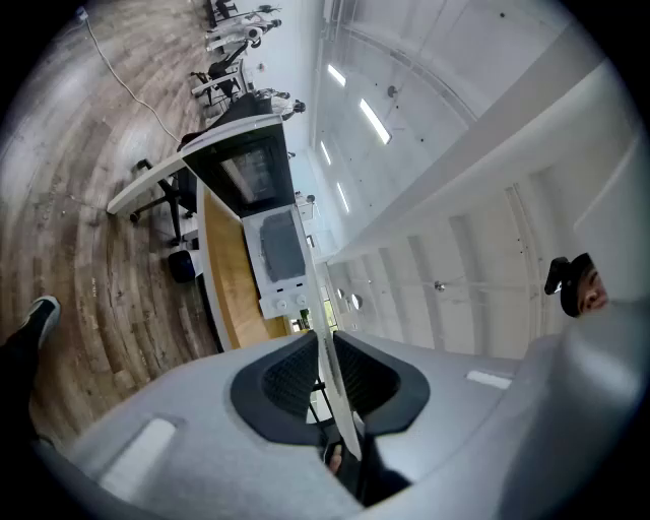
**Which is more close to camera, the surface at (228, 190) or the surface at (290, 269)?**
surface at (228, 190)

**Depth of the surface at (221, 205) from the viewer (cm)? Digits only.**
47.3

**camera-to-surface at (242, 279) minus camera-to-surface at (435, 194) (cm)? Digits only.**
-65.6

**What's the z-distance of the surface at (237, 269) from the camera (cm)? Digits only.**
48.2

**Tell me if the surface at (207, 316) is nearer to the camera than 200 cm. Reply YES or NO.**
YES

